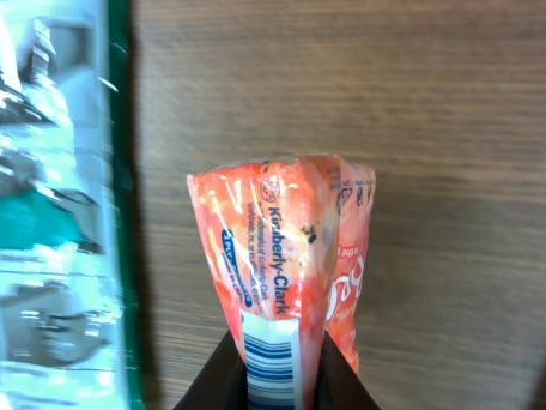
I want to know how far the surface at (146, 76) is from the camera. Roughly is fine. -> The depth is 15 cm.
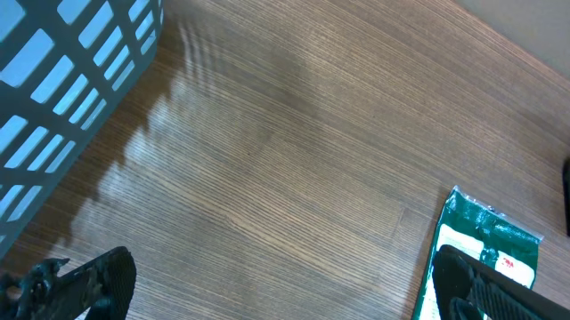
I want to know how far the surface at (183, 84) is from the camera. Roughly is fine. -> The depth is 28 cm.
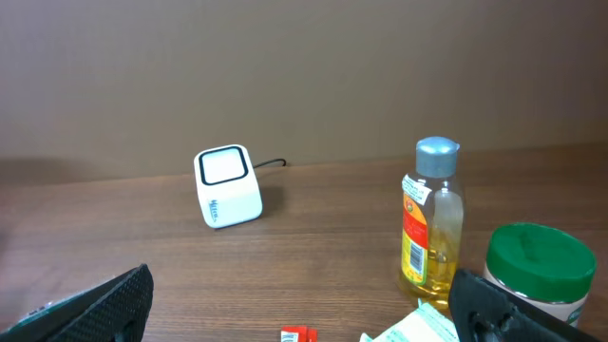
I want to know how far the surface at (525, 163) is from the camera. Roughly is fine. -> The depth is 53 cm.
